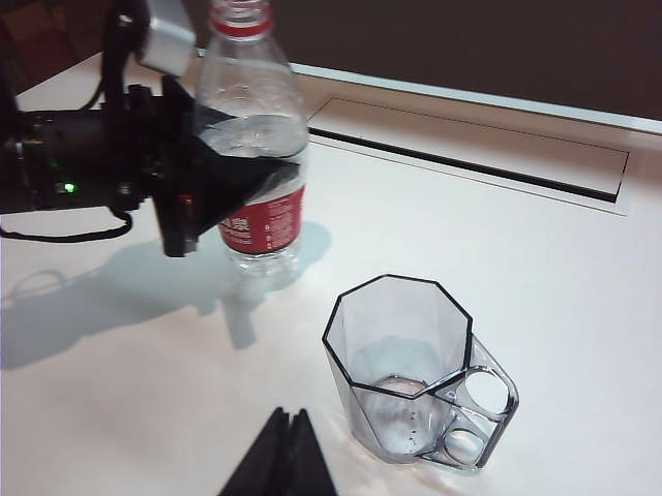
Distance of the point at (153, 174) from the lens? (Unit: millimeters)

263 mm

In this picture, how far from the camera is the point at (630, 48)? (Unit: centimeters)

47.5 cm

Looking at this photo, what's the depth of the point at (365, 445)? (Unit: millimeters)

308 mm

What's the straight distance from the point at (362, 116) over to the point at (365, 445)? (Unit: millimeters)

439 mm

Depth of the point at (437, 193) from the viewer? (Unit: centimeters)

49.7 cm

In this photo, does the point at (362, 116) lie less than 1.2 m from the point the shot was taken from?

Yes

